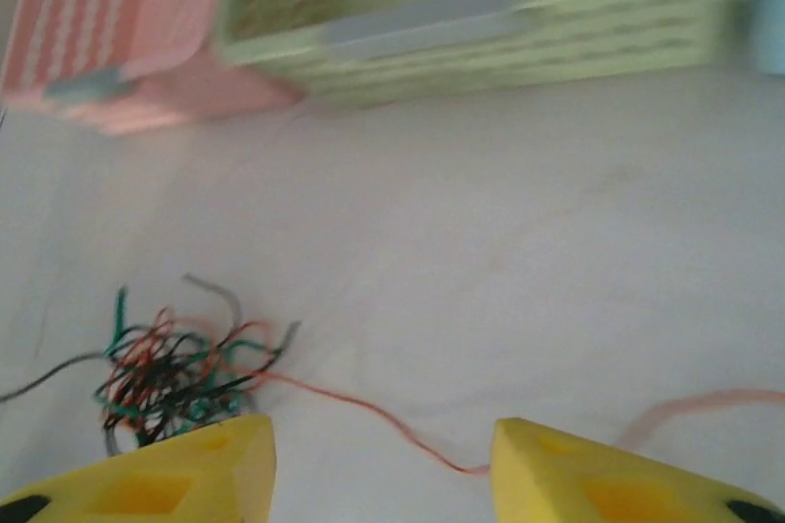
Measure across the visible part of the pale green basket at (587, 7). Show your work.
Actual size ≈ 20.4 cm
Edge pixels: (219, 16), (726, 16)
Apparent size = 726 - 219 = 507 px
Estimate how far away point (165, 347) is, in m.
0.34
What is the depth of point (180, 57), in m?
0.26
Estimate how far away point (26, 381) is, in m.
0.42
